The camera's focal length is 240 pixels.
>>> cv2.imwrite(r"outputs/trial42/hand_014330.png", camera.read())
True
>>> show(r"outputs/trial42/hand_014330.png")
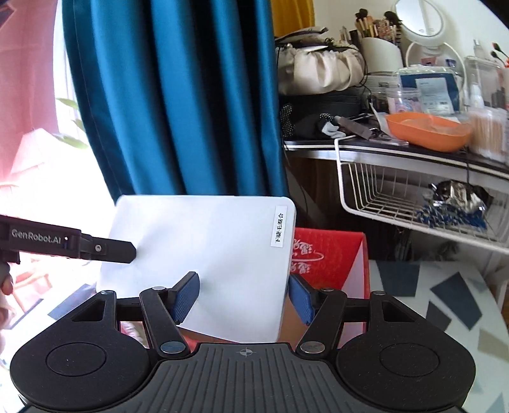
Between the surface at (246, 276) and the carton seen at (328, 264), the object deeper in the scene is the carton seen at (328, 264).
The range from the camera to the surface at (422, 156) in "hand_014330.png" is 0.256 meters.
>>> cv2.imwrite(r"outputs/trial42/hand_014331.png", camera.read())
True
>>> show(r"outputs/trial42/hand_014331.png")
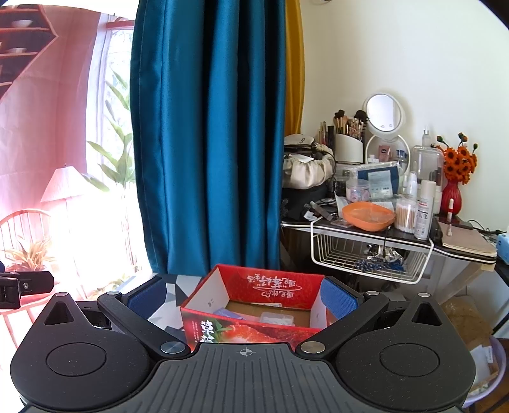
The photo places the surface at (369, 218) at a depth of 0.569 meters.
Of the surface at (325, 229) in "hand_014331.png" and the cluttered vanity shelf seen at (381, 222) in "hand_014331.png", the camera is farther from the surface at (325, 229) in "hand_014331.png".
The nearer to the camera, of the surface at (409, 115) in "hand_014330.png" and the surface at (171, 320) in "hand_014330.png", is the surface at (171, 320) in "hand_014330.png".
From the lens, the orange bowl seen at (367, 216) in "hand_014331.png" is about 0.584 meters away.
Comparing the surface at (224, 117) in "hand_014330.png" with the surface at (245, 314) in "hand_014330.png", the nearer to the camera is the surface at (245, 314) in "hand_014330.png".
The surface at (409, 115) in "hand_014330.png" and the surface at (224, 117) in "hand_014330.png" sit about 0.344 meters from each other.
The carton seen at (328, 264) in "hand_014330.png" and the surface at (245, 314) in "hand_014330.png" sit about 0.248 meters from each other.
